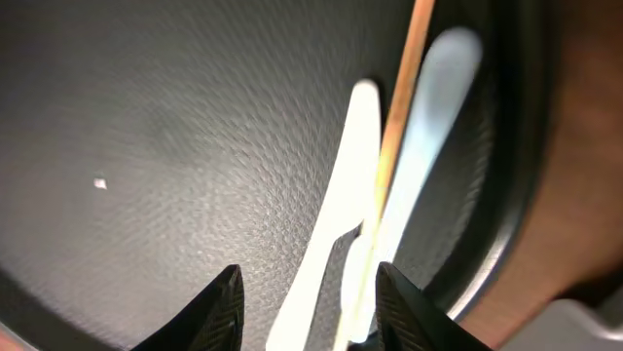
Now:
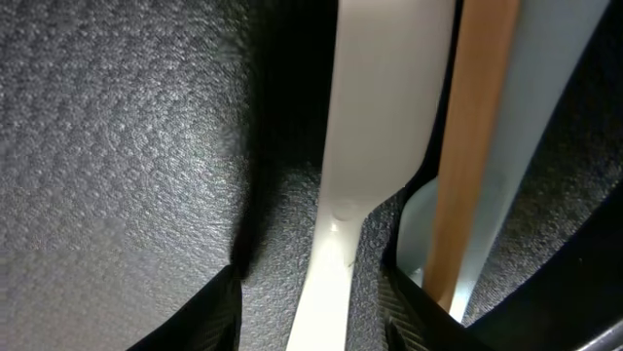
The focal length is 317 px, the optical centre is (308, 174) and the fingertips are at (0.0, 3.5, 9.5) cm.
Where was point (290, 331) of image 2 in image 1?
[278, 307]
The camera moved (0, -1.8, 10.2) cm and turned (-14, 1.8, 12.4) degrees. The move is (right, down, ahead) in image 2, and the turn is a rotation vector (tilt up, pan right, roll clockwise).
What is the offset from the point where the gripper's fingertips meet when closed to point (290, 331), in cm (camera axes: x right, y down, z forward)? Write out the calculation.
Match in image 1: (278, 307)
Lens distortion: small
With the camera's turn undone = (278, 307) rotated by (14, -1.8, -12.4) degrees = (290, 228)
Disparity in y = 228 - 331 = -103 px
Pixels from centre = 228 - 174 = 54 px
Depth = (focal length · move down - pixels from centre · move ahead) / disparity = (317 · (-1.8) - 54 · 10.2) / (-103) = (-570.6 - 550.8) / (-103) = -1121.4 / (-103) = 10.9 cm
Right of the camera = (x - centre x) · depth / focal length = (290 - 308) · 10.9 / 317 = -0.6 cm
Down from the camera = (y - centre y) · depth / focal length = (331 - 174) · 10.9 / 317 = 5.4 cm
Offset = (right, down, depth) - fingertips = (-0.6, 5.4, 10.9) - (0.0, 3.5, 9.5) = (-0.6, 1.9, 1.4) cm
Would closing now pinch that exact spot? no
